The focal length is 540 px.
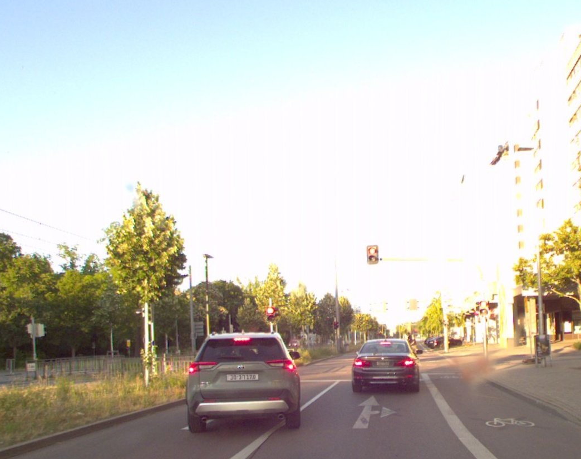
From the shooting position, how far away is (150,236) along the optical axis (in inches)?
642

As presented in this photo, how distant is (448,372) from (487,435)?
13.9 metres

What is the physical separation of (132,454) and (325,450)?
262cm

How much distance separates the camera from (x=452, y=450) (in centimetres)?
648

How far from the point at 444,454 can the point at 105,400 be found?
8.22 m

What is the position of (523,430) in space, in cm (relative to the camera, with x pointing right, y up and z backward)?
(358, -299, -757)

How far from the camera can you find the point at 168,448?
7368 millimetres

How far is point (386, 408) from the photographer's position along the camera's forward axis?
10611 mm

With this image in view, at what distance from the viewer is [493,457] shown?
596 centimetres

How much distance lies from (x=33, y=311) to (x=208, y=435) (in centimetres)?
6677

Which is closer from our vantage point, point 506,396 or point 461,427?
point 461,427

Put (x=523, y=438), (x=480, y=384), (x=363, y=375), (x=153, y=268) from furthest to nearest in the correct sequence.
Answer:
(x=153, y=268) > (x=480, y=384) > (x=363, y=375) > (x=523, y=438)

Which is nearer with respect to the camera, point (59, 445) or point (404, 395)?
point (59, 445)

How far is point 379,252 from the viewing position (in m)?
26.4

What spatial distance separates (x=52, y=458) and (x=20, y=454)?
534 mm

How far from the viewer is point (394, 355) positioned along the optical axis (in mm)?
13686

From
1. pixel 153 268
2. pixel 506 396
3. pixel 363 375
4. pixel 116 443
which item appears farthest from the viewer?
pixel 153 268

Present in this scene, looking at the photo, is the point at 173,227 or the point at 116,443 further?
the point at 173,227

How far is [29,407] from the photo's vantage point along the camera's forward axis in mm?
10697

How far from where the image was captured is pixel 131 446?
7.52m

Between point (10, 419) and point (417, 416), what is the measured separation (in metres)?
6.86

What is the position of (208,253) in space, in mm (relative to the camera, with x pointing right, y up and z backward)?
(-2903, -948, -20328)

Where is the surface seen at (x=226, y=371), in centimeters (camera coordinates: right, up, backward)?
(-96, -213, -809)
